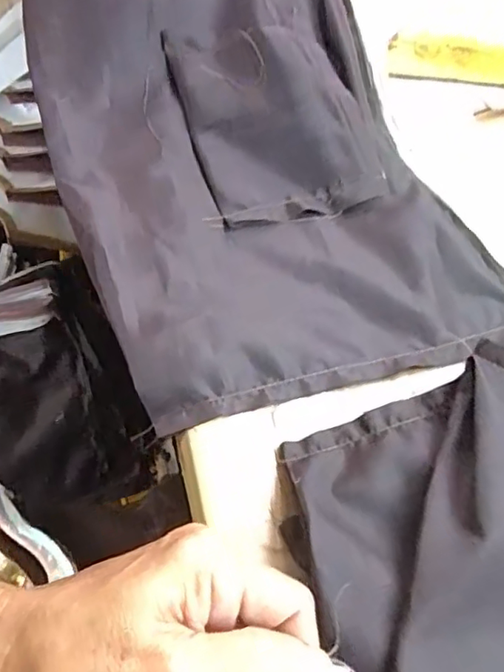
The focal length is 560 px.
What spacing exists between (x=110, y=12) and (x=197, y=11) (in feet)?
0.234

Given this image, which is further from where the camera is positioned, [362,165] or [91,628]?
[362,165]

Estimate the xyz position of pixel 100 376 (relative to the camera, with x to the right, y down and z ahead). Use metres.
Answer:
(-0.224, 0.059, 0.810)

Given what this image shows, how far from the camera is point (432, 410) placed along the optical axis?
12.91 inches

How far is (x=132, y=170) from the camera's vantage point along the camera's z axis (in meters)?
0.423

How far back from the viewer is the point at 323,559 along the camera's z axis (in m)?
0.280

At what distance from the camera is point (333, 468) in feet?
1.042

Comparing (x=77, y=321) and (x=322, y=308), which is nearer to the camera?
(x=322, y=308)

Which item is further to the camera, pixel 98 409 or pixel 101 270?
pixel 98 409

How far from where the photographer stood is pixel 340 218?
418mm

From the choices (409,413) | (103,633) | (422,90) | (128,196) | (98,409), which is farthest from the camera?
(98,409)

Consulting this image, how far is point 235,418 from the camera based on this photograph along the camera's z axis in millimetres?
336

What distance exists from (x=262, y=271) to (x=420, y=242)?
113mm

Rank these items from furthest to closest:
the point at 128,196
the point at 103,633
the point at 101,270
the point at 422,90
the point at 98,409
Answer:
1. the point at 98,409
2. the point at 422,90
3. the point at 128,196
4. the point at 101,270
5. the point at 103,633

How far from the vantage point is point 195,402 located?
33.6 centimetres

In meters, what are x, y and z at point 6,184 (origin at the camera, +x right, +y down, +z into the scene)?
(-0.347, -0.214, 0.755)

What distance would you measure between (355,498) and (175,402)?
0.378 feet

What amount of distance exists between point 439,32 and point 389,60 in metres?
0.070

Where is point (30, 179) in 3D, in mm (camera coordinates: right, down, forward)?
(-319, -225, 772)

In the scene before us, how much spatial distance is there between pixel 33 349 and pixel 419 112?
2.036 feet

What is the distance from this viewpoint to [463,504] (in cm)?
28.2

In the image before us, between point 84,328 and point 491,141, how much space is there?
58.6 cm

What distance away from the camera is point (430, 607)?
0.260m
